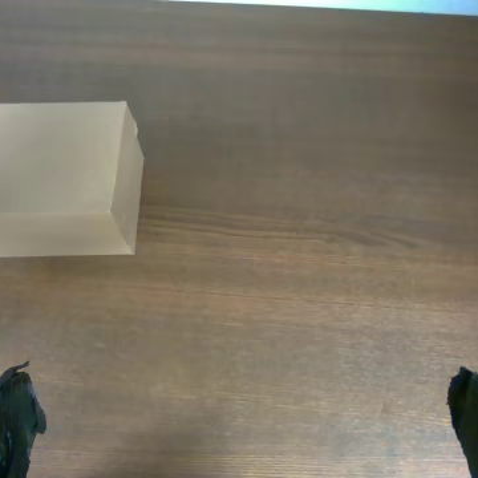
### how far ahead along the gripper direction is the box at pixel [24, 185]
Give it in centimeters. Leave out the unit.
30.7

### Align with the box: left or right?
left

